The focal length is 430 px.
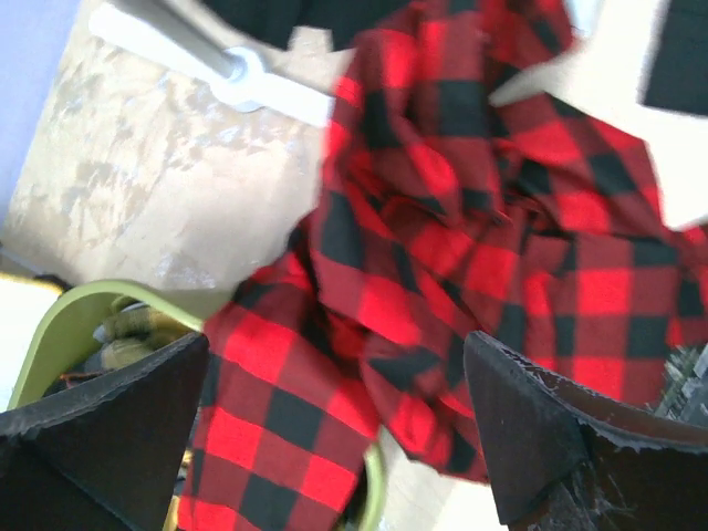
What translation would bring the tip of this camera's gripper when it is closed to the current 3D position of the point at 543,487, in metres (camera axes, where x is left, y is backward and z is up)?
(-0.046, 0.061, -0.020)

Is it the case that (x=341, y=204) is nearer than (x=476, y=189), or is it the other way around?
(x=341, y=204)

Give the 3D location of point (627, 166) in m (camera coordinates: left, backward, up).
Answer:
(-0.222, -0.353, 0.085)

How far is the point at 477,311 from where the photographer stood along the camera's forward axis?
36.1 cm

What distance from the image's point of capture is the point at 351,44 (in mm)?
424

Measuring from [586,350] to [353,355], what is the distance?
0.223m

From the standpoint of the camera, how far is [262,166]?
0.451m

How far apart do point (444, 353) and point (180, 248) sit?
0.320 meters

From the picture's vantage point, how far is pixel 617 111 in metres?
0.381

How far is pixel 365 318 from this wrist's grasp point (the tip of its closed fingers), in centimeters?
11.0

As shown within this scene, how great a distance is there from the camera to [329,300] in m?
0.260

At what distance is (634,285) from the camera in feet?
1.163

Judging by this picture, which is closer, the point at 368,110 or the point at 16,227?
the point at 368,110

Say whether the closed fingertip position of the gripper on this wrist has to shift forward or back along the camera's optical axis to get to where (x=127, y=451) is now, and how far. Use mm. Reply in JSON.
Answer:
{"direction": "back", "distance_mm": 53}

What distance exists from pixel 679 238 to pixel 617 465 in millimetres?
392

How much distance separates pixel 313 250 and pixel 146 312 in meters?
0.175

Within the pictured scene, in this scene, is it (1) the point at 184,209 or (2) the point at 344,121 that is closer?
(2) the point at 344,121

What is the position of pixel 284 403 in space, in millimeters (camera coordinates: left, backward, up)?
(47, -272, -85)

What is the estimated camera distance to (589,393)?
92 millimetres

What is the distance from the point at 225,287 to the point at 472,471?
303 millimetres

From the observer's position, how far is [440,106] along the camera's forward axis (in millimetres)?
287

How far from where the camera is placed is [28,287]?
453 mm

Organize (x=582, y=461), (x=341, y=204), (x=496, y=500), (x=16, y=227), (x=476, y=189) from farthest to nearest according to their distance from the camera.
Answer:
(x=16, y=227), (x=476, y=189), (x=341, y=204), (x=496, y=500), (x=582, y=461)

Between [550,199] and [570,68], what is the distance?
0.128 m

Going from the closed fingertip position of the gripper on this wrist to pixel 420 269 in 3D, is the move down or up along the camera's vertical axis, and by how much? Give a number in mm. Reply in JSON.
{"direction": "up", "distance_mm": 25}

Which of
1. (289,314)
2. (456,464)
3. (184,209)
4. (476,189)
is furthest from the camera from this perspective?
(184,209)

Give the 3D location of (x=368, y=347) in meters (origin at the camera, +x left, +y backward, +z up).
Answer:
(-0.006, -0.271, -0.049)
